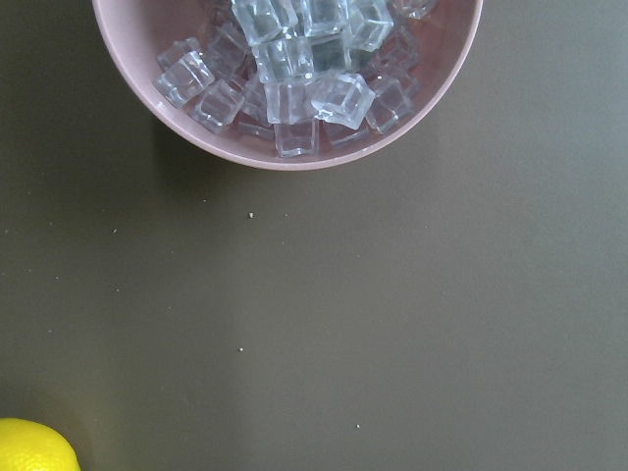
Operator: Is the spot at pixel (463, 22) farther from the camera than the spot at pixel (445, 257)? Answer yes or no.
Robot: No
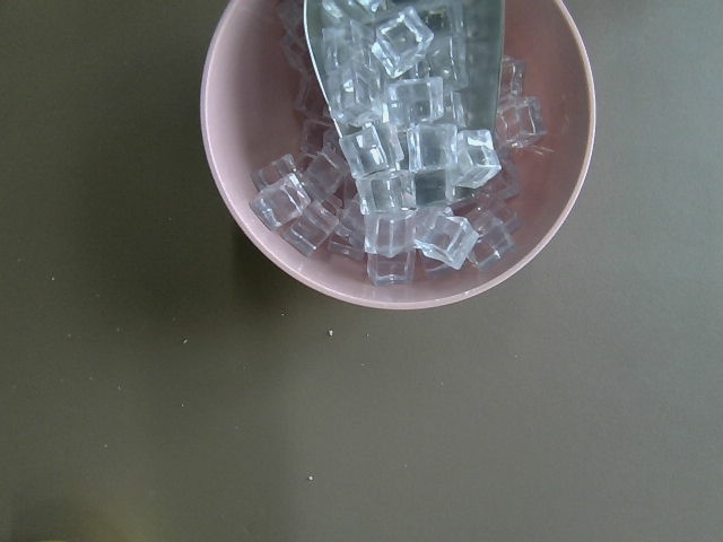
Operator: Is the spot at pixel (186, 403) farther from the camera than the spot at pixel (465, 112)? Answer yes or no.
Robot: Yes
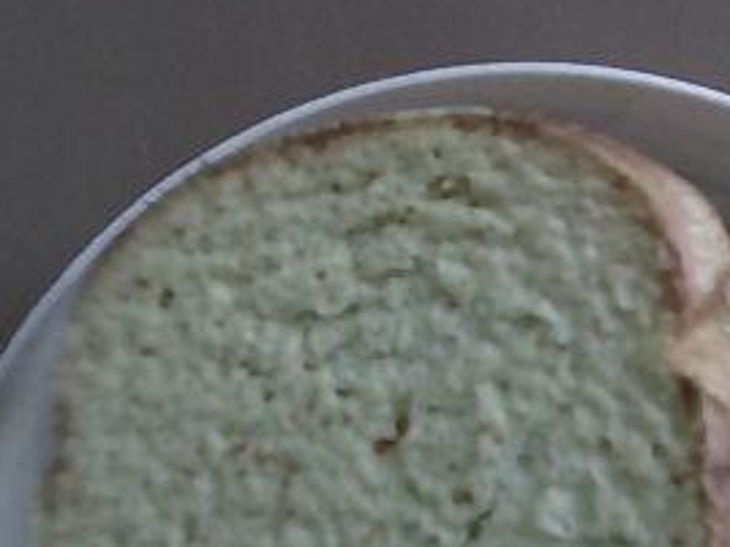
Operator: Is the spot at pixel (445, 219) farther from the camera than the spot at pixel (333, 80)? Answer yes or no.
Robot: No
